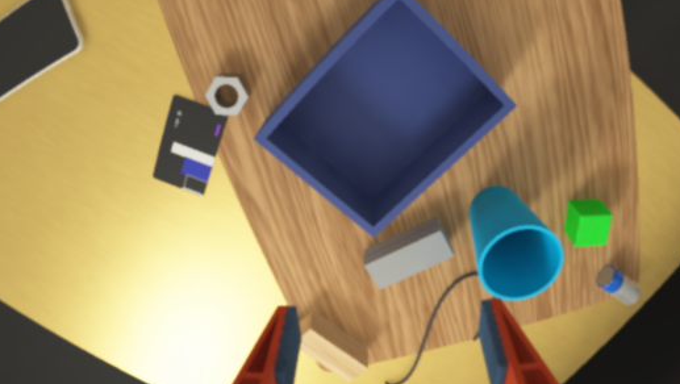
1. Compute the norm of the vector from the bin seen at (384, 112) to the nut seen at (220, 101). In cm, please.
13.9 cm
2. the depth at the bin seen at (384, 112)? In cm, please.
42.0 cm
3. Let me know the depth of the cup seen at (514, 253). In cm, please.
42.8 cm
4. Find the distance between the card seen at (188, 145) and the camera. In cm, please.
44.2 cm
